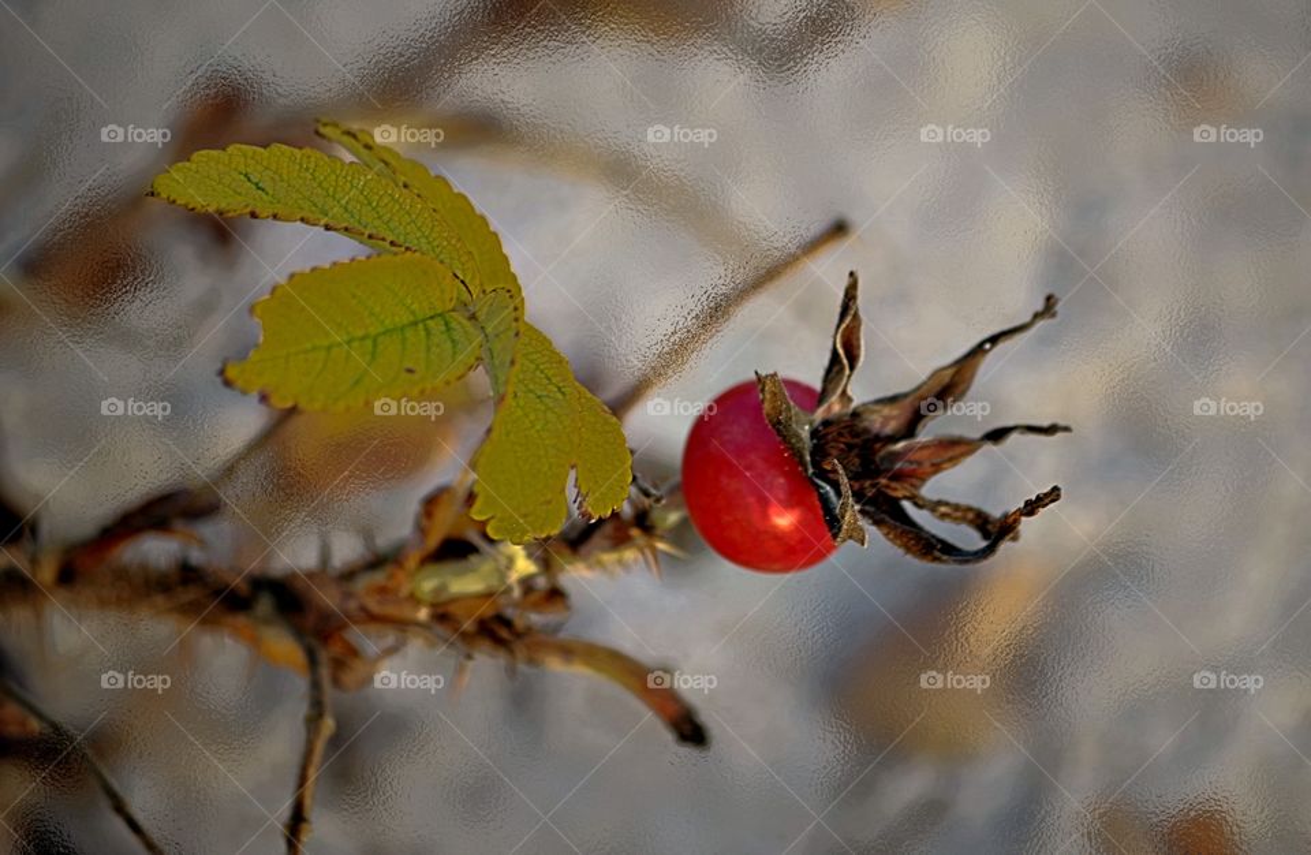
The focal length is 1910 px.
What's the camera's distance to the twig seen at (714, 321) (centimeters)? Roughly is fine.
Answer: Maybe 20 cm.
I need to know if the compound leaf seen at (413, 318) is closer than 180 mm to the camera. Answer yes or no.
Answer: yes
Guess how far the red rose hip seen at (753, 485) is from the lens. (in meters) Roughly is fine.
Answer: That's 0.17 m.
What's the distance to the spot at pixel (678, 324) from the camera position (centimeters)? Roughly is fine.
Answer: 20 cm.
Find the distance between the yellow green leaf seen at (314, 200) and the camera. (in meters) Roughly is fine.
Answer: Roughly 0.15 m.
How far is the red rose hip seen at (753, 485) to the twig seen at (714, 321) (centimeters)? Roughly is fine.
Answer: About 3 cm apart.
